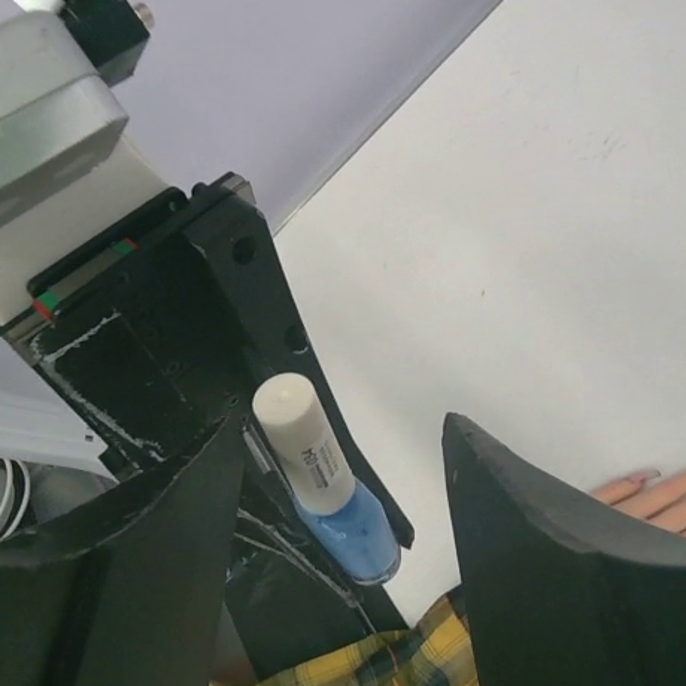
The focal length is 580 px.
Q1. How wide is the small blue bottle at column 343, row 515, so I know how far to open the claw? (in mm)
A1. I'd say 17 mm.

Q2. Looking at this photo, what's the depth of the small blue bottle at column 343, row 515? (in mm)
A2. I'd estimate 159 mm.

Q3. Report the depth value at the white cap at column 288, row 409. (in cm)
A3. Approximately 13.3 cm.

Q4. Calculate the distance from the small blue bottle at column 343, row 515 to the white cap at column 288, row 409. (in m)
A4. 0.042 m

